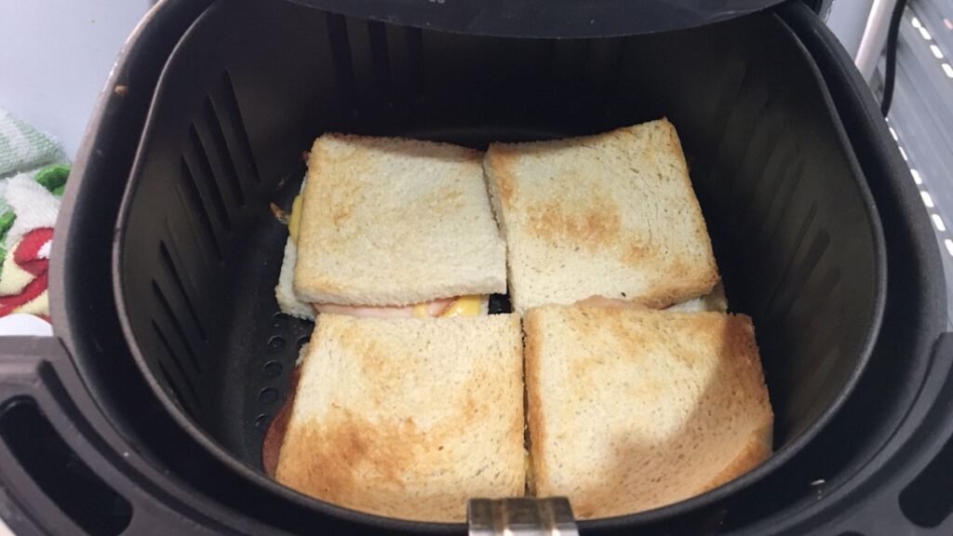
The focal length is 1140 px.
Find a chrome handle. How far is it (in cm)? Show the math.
Pixel: (520, 517)
Opposite edges: (467, 515), (574, 520)
Apparent size = sqrt((574 - 467)^2 + (520 - 515)^2) = 107 px
Physical size ≈ 3.3 cm
Depth = focal length * physical size / apparent size = 1140 * 3.3 / 107 = 35.2 cm
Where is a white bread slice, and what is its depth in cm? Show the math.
Pixel: (641, 406)
Opposite edges: (529, 409), (769, 404)
Apparent size = sqrt((769 - 529)^2 + (409 - 404)^2) = 240 px
Physical size ≈ 9.8 cm
Depth = focal length * physical size / apparent size = 1140 * 9.8 / 240 = 46.5 cm
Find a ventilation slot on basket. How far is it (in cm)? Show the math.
Pixel: (238, 126)
Opposite edges: (223, 73), (259, 183)
Apparent size = sqrt((259 - 223)^2 + (183 - 73)^2) = 116 px
Physical size ≈ 5.3 cm
Depth = focal length * physical size / apparent size = 1140 * 5.3 / 116 = 52.1 cm
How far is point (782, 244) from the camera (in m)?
0.497
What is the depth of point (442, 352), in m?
0.492
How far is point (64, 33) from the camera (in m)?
0.557
